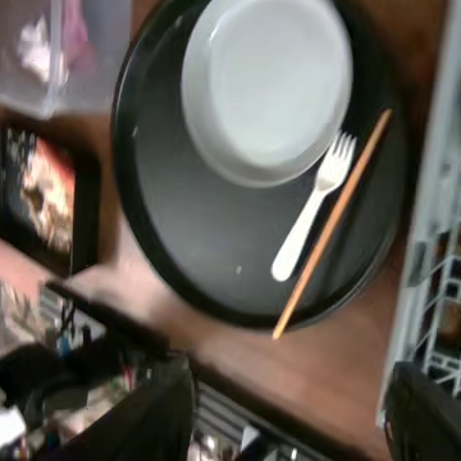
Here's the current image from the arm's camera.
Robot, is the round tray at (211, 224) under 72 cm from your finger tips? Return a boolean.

true

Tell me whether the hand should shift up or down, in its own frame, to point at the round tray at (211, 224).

In the gripper's frame, pointing straight at the round tray at (211, 224) requires the gripper to move down.

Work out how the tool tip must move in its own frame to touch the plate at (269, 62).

I can touch the plate at (269, 62) with my fingertips by moving 2.2 cm to the left, 5.2 cm up and 35.5 cm forward.

